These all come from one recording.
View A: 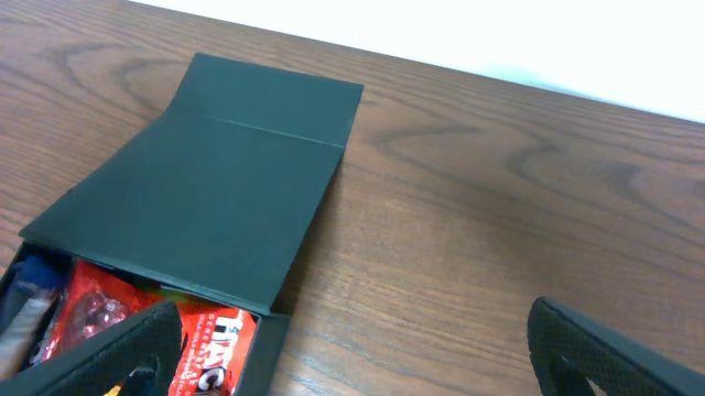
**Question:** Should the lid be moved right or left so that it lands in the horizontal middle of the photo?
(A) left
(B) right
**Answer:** B

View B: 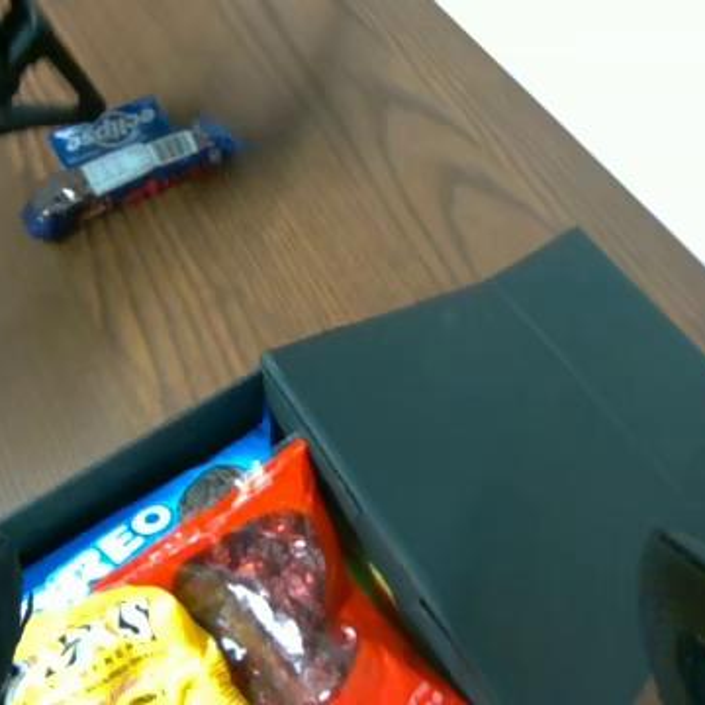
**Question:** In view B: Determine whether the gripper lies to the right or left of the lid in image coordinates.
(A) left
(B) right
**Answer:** A

